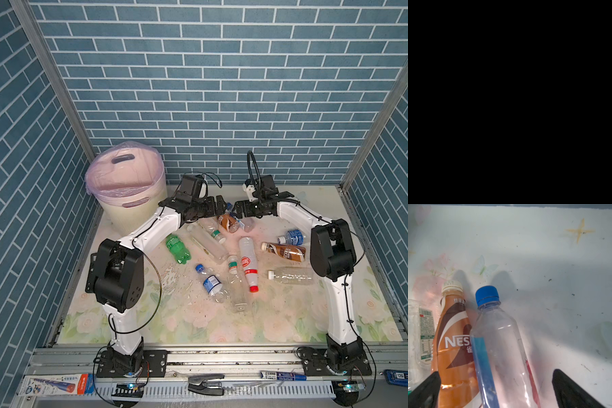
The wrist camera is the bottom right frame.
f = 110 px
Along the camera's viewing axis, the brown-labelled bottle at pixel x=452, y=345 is 13 cm out.
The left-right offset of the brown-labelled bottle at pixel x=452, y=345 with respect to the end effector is 5 cm left.
